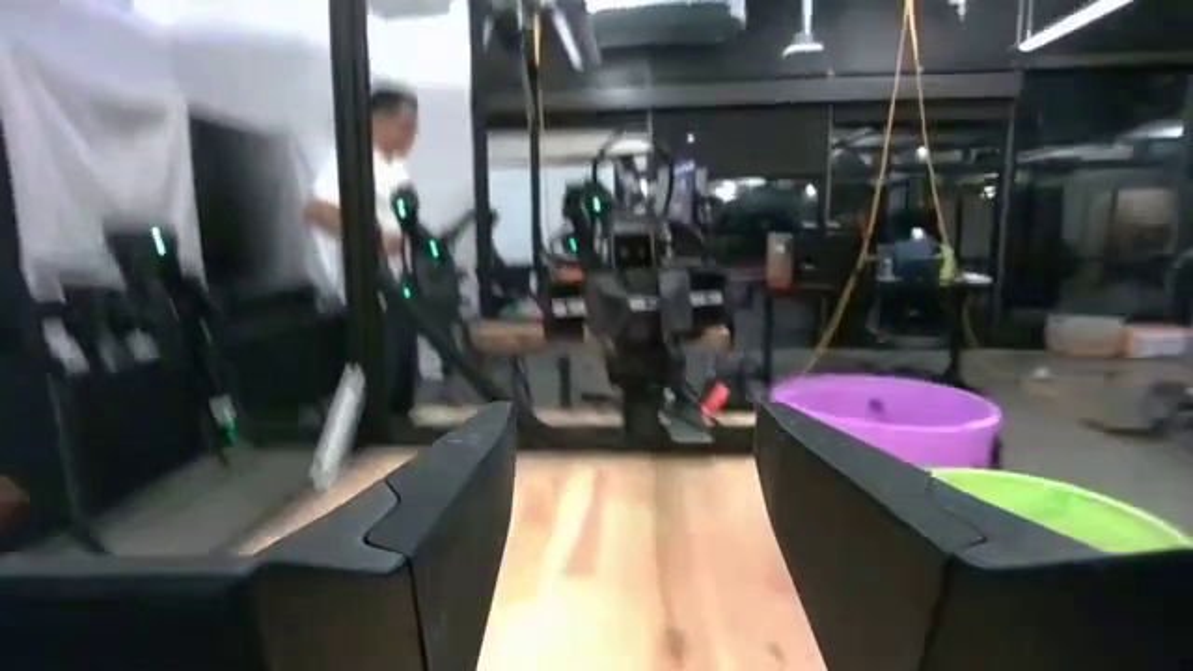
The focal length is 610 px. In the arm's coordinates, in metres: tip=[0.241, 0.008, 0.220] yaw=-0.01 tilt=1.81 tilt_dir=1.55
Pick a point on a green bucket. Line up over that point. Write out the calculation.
Green bucket: at (1091, 519)
Going straight down, the gripper lands: below the picture
Gap right in the picture ~ 0.286 m
Gap up in the picture ~ 0.240 m
Picture right, in the arm's axes = (cos(yaw), sin(yaw)) = (cos(-0.01), sin(-0.01)) = (1.000, -0.010)
Picture up, in the arm's axes = (-sin(yaw), cos(yaw)) = (0.010, 1.000)
Move = gap right * picture right + gap up * picture up = 0.286 * (1.000, -0.010) + 0.240 * (0.010, 1.000) = (0.288, 0.237) m
New position = tip + move = (0.241, 0.008) + (0.288, 0.237) = (0.529, 0.245) m
Distance to move = sqrt(0.288**2 + 0.237**2) = 0.373 m
Already lined up (within 0.02 m)? 0.373 >= 0.02, so no
